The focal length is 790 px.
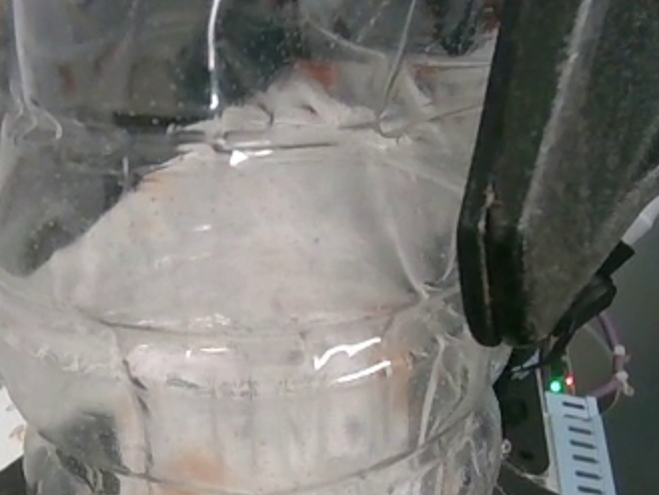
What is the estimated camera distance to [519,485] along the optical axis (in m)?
0.105

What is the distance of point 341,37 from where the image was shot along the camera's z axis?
0.260 ft

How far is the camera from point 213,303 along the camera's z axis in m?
0.078

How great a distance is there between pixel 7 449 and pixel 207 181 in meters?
0.394

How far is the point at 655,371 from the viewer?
60.2 cm

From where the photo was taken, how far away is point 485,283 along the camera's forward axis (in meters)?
0.064

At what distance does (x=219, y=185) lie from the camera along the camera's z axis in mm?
79

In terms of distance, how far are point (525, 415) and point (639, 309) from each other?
16.9cm

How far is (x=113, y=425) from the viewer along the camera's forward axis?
0.088 metres

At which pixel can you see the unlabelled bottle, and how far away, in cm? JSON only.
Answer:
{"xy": [233, 355], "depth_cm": 7.9}

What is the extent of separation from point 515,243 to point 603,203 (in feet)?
0.043

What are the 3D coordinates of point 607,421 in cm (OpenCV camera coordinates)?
(19.5, 12.3, 55.6)

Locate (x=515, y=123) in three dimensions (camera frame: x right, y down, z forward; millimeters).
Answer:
(14, -9, 64)

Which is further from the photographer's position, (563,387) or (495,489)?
(563,387)

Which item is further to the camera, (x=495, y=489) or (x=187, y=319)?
(x=495, y=489)

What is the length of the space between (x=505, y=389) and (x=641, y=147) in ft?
1.581

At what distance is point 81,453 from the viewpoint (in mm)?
92
